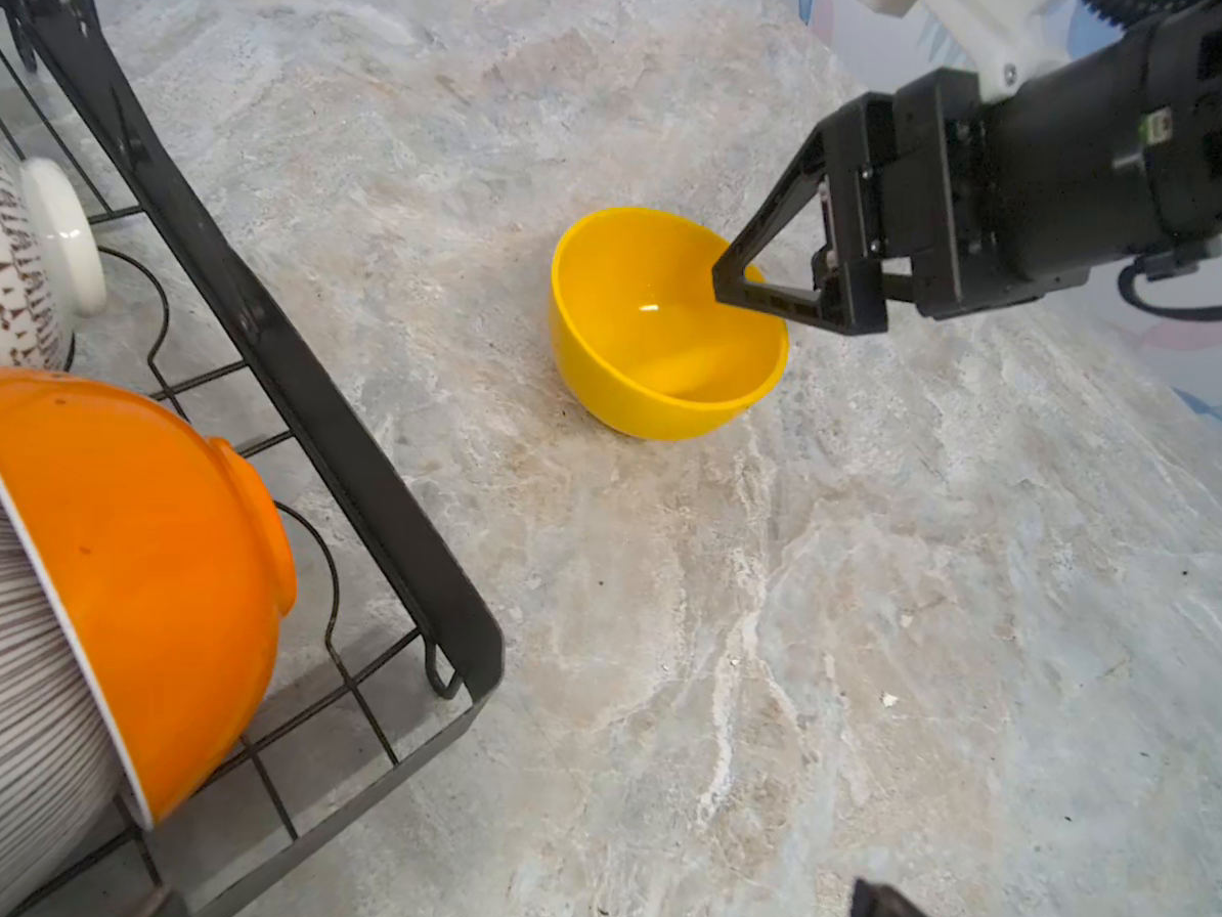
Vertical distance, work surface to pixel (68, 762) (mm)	83
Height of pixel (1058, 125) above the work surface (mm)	162
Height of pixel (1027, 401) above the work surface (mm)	0
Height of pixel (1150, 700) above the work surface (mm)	0
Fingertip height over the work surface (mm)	142
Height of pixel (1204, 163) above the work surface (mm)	175
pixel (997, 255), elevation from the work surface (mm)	131
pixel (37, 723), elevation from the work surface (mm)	93
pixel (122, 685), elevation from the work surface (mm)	101
